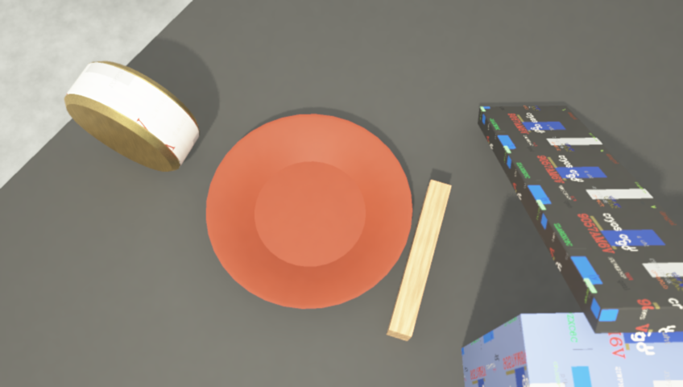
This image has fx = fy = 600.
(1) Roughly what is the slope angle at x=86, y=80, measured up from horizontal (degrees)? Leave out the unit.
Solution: 30
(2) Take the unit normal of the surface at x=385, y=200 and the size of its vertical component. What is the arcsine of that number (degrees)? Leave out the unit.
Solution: 65
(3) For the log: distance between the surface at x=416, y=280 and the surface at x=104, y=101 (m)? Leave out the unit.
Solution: 0.224
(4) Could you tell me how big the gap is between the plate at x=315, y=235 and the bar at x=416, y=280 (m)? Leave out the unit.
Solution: 0.004
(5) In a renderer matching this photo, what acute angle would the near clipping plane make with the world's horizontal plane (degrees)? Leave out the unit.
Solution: 21
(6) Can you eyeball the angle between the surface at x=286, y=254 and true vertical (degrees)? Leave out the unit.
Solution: 90
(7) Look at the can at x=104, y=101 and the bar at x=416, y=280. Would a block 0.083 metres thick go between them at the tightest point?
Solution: yes
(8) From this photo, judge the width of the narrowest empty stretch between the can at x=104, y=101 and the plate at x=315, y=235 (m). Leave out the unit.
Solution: 0.022
